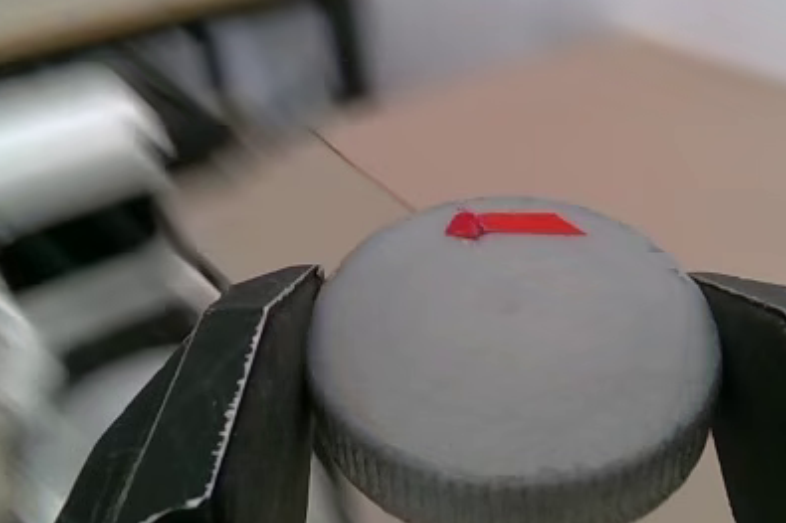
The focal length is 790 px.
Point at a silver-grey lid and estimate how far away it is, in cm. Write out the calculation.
Position in the image: (510, 368)
Opposite edges: (309, 371), (719, 371)
Size in pixels = 719 - 309 = 410 px
Physical size ≈ 4.4 cm
Distance from the camera = focal length · physical size / size in pixels = 790 · 4.4 / 410 = 8.5 cm
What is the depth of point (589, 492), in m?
0.074
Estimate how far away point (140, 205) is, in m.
0.182
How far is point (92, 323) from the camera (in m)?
0.198
